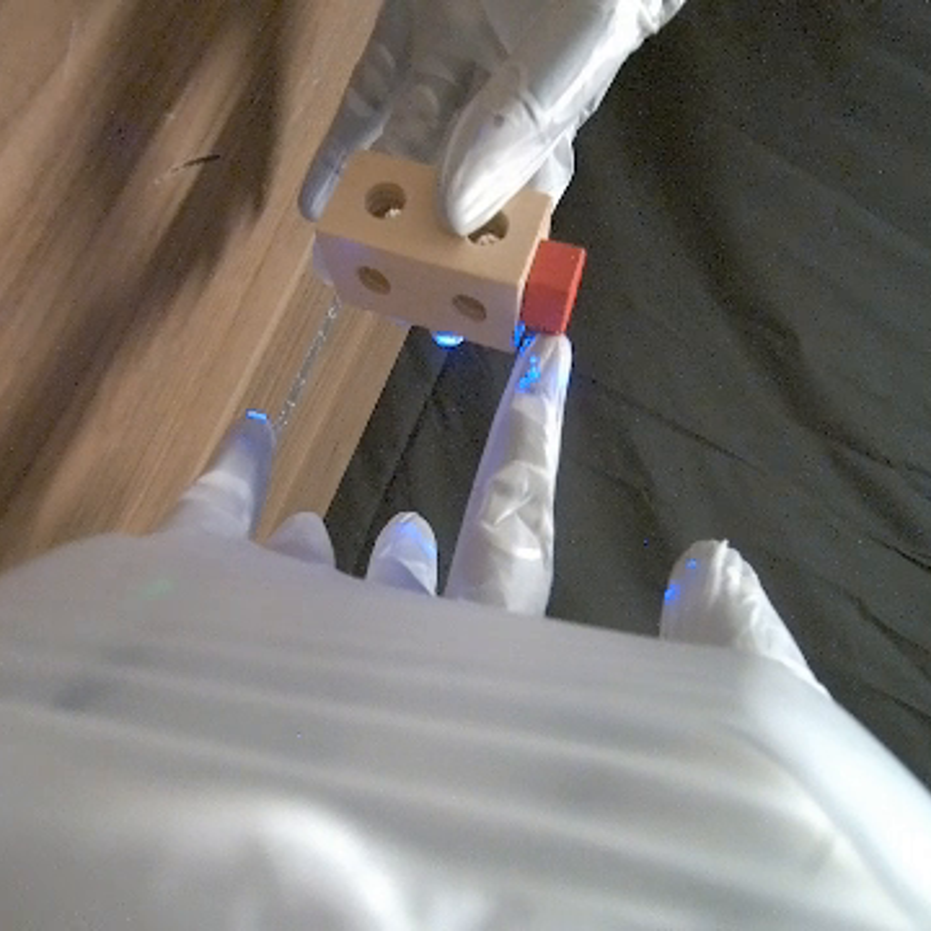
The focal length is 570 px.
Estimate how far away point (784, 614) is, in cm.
67.0
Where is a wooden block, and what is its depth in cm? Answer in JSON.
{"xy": [430, 275], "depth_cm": 15.8}
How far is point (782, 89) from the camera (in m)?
0.794
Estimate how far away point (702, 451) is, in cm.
69.8
